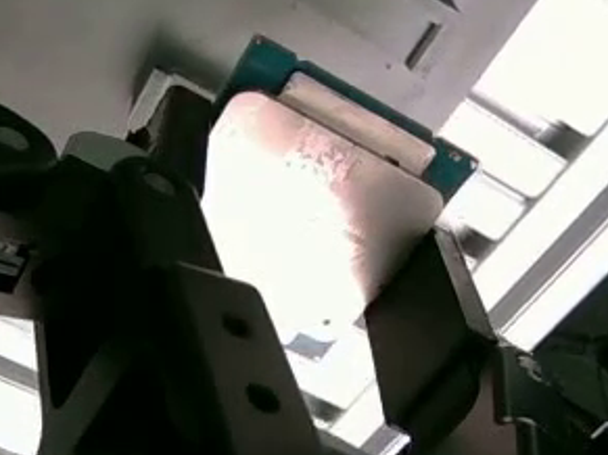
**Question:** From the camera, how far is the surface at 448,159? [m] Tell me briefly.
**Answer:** Close to 0.146 metres.

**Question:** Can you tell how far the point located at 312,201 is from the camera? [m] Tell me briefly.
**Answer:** The point located at 312,201 sits about 0.145 metres away.

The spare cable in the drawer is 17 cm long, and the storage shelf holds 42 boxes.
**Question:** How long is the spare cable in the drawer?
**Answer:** The spare cable in the drawer is 17 cm long.

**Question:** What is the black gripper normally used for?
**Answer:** It is normally used for grasping and holding objects so they can be moved.

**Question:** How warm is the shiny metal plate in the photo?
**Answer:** I can't tell its temperature from a photo.

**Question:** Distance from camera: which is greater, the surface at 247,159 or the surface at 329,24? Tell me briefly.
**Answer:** The surface at 329,24 is the farther one.

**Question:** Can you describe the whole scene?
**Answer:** The dark jaws of a gripper are on either side of a flat piece with a shiny metal face and teal edges. Behind it is a plain grey surface, with bright white strips and panels towards the right. The light is strong enough to wash out part of the metal face.

